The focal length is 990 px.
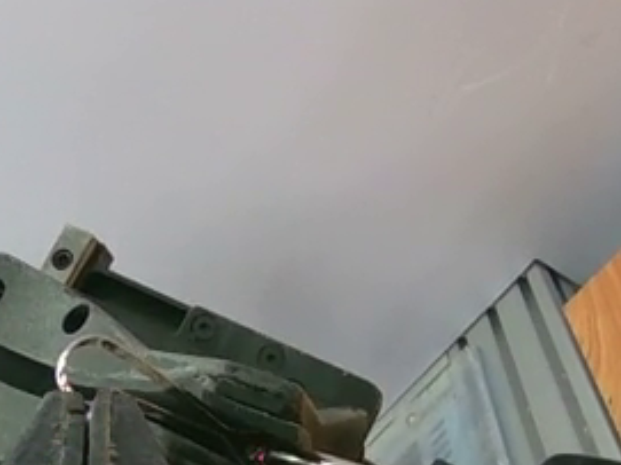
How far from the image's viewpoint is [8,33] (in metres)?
0.62

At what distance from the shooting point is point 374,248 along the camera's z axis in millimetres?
703

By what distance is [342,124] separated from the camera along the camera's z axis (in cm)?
65.8

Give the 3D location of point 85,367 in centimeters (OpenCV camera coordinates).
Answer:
(-4.8, 2.9, 20.4)

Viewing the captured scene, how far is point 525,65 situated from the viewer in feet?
2.10

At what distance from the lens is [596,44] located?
0.63 metres

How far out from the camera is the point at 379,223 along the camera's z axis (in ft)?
2.27

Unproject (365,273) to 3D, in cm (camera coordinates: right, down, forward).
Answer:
(3.4, 3.0, 71.3)

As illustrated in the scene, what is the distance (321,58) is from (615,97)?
175mm

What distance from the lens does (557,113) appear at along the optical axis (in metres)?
0.66

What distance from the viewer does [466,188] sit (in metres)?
0.68

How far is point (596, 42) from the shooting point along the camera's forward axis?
24.95 inches

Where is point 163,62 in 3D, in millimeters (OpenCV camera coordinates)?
(-96, -109, 634)

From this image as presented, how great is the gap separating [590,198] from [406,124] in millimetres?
127
